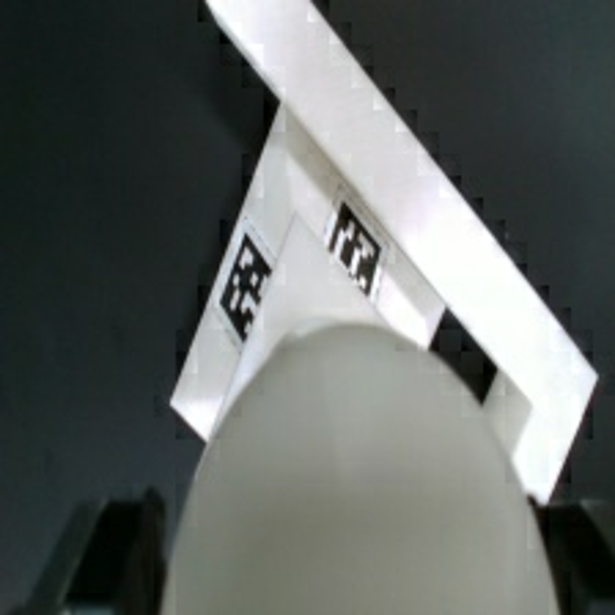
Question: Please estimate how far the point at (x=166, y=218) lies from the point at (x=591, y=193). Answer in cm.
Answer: approximately 19.1 cm

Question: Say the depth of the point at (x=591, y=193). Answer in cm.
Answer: approximately 19.8 cm

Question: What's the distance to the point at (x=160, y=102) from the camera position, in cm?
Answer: approximately 18.3 cm

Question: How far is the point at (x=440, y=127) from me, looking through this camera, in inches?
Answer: approximately 7.5 in

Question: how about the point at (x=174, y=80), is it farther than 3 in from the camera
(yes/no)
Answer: yes

